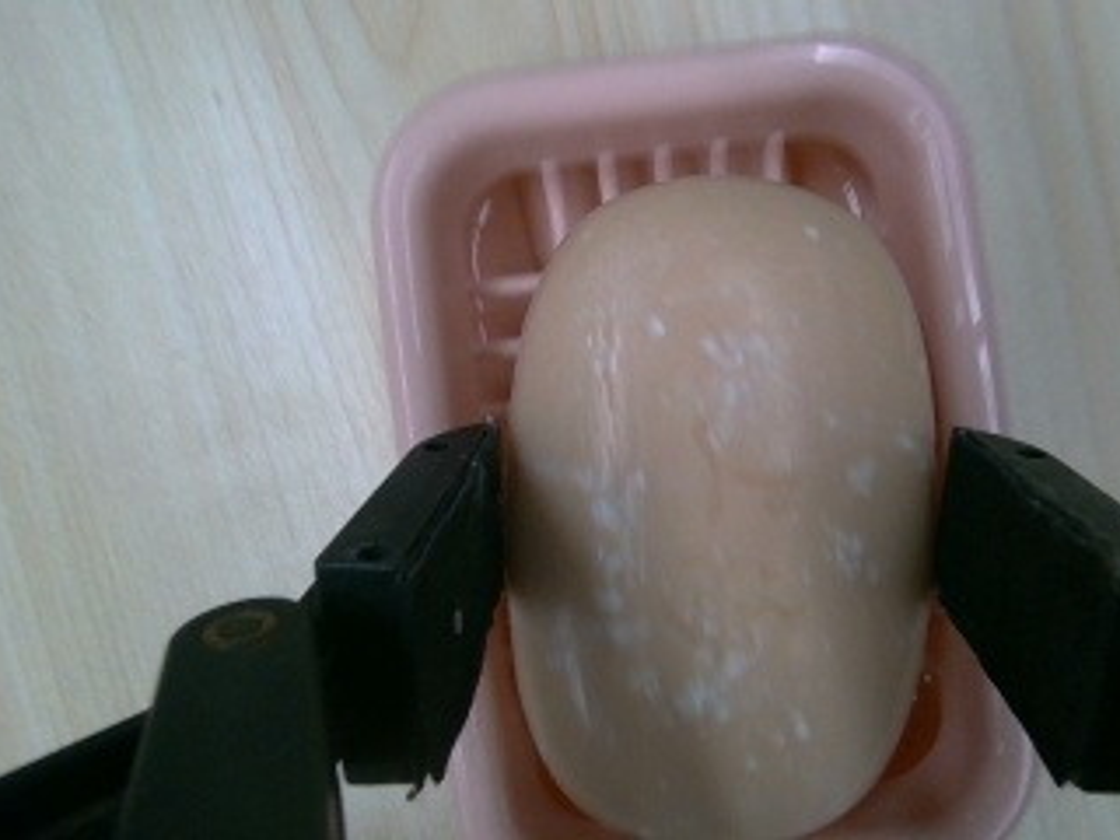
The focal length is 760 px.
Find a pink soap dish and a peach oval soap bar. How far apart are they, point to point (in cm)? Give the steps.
Pink soap dish: pixel (813, 113), depth: about 10.8 cm
Peach oval soap bar: pixel (722, 411), depth: about 7.6 cm
Offset across the image: about 4.6 cm
Depth offset = 10.8 - 7.6 = 3.2 cm
Total distance = sqrt(offset across the image^2 + depth offset^2) = sqrt(4.6^2 + 3.2^2) = 5.6 cm
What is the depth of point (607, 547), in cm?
7.8
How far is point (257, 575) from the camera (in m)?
0.137
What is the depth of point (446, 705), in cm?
7.3
